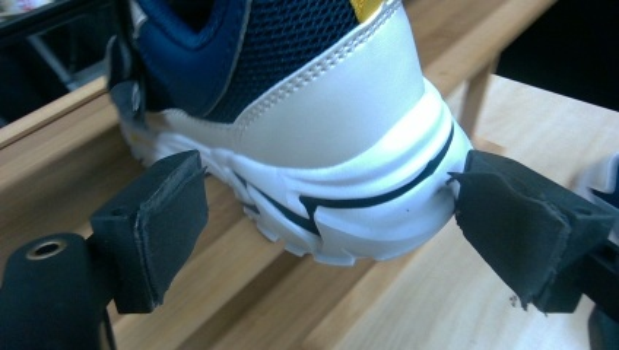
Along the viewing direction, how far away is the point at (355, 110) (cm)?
Approximately 10.0 centimeters.
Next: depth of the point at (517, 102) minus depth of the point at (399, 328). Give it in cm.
Approximately 14.9 centimeters.
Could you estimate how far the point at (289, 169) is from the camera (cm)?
Approximately 11.5 centimeters.
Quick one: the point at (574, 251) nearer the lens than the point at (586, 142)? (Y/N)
Y.
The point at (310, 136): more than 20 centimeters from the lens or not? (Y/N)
N.
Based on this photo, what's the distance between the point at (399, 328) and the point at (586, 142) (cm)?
Approximately 31.3 centimeters.
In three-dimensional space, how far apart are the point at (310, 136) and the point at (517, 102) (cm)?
Approximately 43.2 centimeters.
